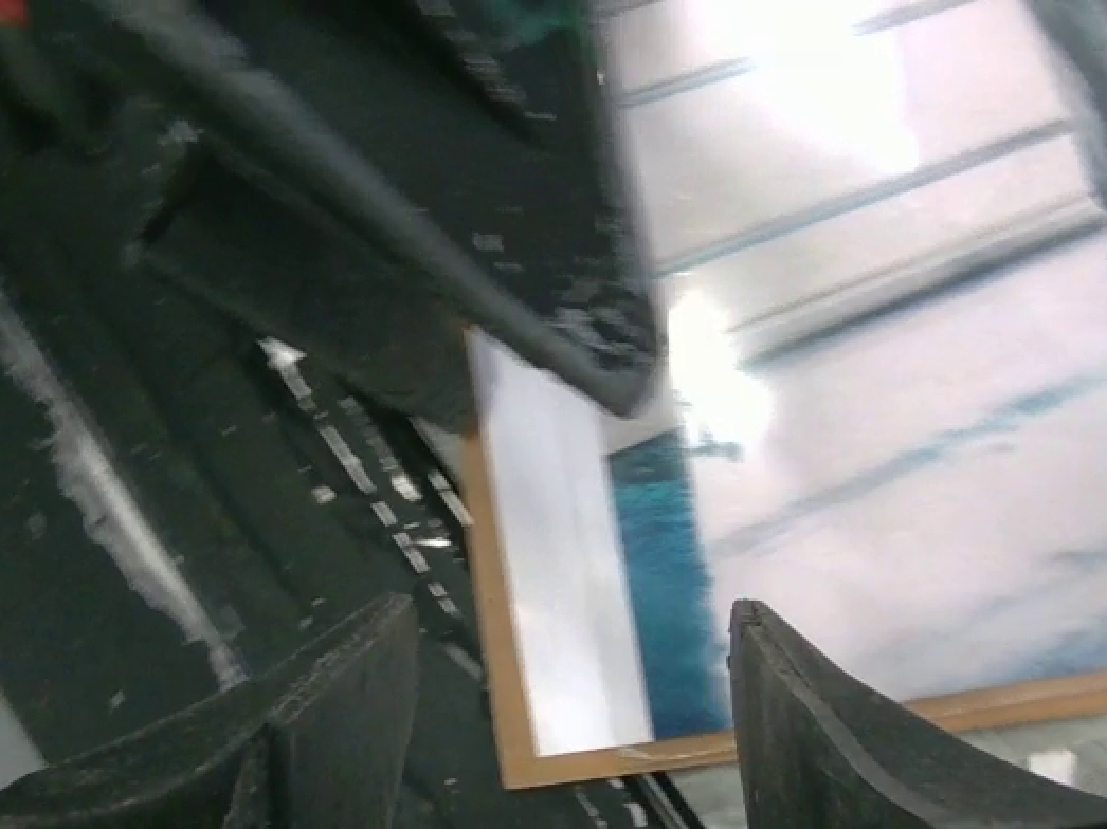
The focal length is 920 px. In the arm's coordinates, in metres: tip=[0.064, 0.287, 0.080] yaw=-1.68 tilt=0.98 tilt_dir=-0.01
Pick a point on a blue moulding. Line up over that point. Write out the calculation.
Blue moulding: pixel (652, 491)
Going straight down, the gripper lands at: (621, 612)
Gap right in the picture ≈ 0.007 m
Gap up in the picture ≈ 0.029 m
Picture right, in the arm's axes = (cos(yaw), sin(yaw)) = (cos(-1.68), sin(-1.68)) = (-0.109, -0.994)
Picture up, in the arm's axes = (-sin(yaw), cos(yaw)) = (0.994, -0.109)
Move = gap right × picture right + gap up × picture up = 0.007 × (-0.109, -0.994) + 0.029 × (0.994, -0.109) = (0.028, -0.010) m
Target = tip + move = (0.064, 0.287) + (0.028, -0.010) = (0.092, 0.277) m
Length of the move = √(0.028² + (-0.010)²) = 0.030 m
Lined up before the move (within 0.02 m)? 0.030 ≥ 0.02, so no
